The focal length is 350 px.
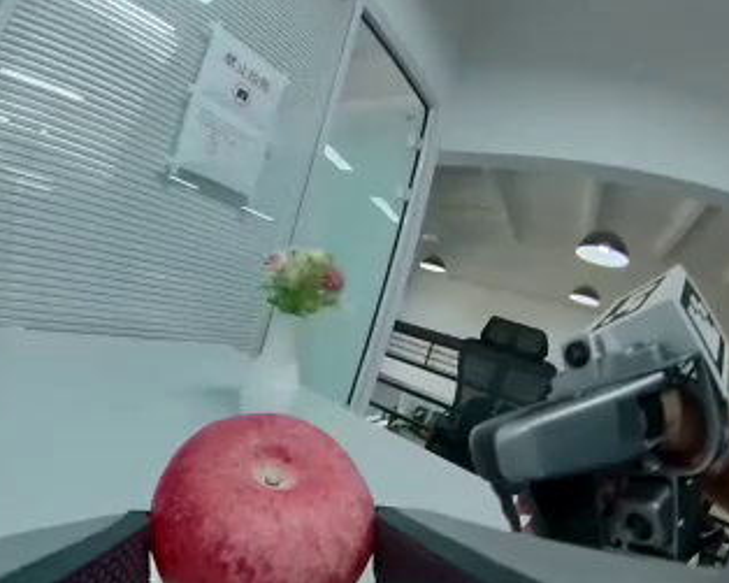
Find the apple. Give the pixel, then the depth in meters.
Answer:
(263, 526), 0.070 meters

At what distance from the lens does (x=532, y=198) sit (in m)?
4.988

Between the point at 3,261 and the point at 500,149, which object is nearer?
the point at 3,261

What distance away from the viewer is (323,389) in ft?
6.334

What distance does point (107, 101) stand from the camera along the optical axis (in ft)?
2.285

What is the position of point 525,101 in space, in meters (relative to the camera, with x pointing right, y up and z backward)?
(1.066, 1.221, -2.167)

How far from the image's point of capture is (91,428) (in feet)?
1.110

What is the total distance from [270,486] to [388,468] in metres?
0.540

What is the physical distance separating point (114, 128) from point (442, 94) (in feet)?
6.942

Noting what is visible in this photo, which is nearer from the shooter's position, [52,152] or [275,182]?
[52,152]

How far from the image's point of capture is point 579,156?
1950 mm

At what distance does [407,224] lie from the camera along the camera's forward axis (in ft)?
7.383

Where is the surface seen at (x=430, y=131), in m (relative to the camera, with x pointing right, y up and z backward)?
(0.454, 1.044, -2.290)

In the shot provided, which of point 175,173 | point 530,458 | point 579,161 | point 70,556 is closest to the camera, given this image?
point 70,556

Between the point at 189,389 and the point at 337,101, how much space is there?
1352mm

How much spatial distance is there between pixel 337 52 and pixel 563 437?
1.687 m

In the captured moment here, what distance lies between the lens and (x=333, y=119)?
4.697ft

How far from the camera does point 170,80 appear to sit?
2.726ft
